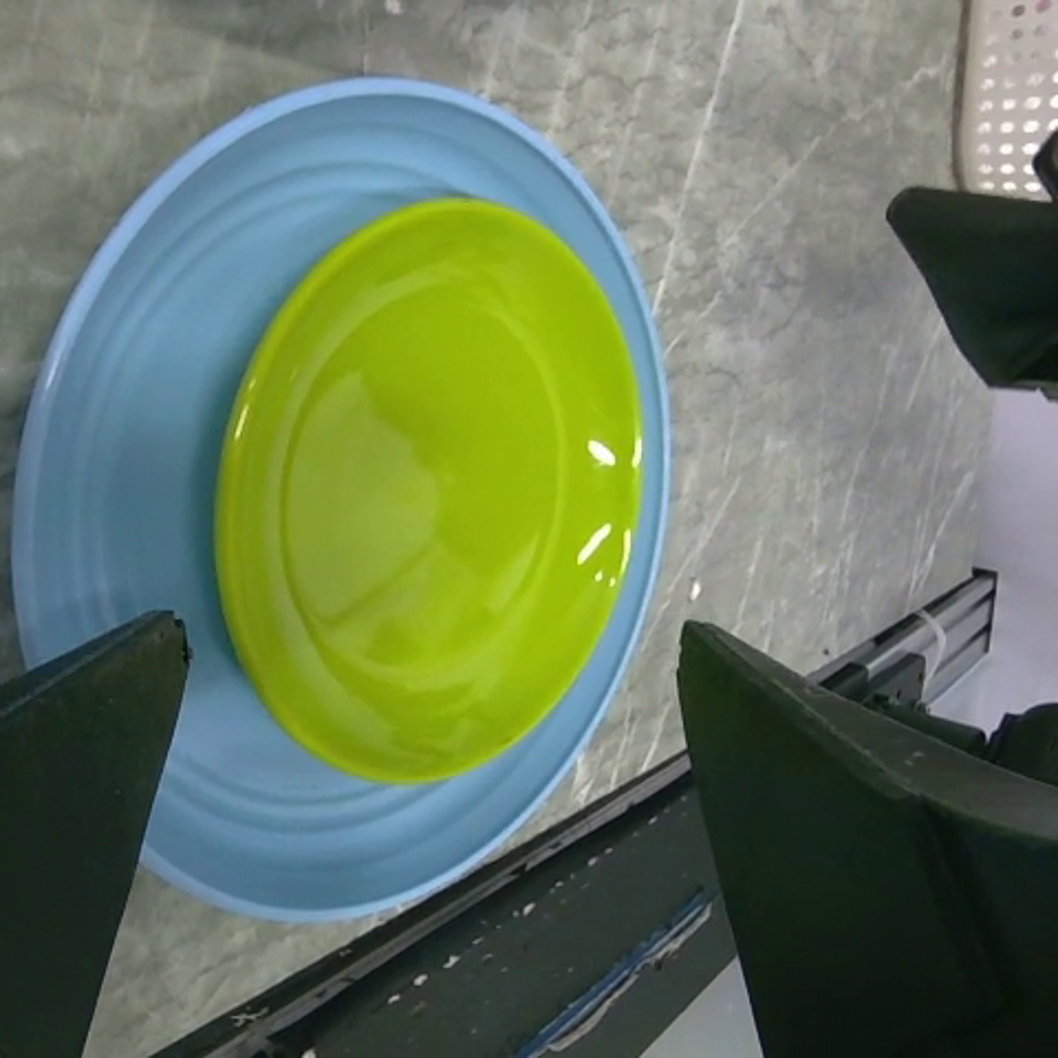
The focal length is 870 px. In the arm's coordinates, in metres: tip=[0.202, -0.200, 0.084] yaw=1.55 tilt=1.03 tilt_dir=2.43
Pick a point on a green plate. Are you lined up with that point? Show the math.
Green plate: at (426, 512)
Where the gripper would land if lowered vertically: (255, 586)
Error right in the image ≈ 0.060 m
Error up in the image ≈ 0.010 m
Image right, in the arm's axes = (cos(yaw), sin(yaw)) = (cos(1.55), sin(1.55)) = (0.021, 1.000)
Image up, in the arm's axes = (-sin(yaw), cos(yaw)) = (-1.000, 0.021)
Move = error right · image right + error up · image up = 0.060 · (0.021, 1.000) + 0.010 · (-1.000, 0.021) = (-0.009, 0.060) m
New position = tip + move = (0.202, -0.200) + (-0.009, 0.060) = (0.193, -0.140) m
Distance to move = √((-0.009)² + 0.060²) = 0.061 m
Lined up (within 0.02 m)? 0.061 ≥ 0.02, so no
